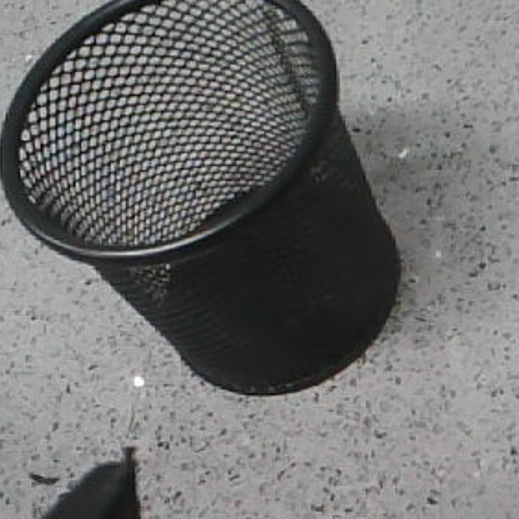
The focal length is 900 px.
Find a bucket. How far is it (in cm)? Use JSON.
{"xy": [209, 193], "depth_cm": 31.2}
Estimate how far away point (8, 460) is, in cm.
29.3
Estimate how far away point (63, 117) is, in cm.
24.8
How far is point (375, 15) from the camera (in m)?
0.352
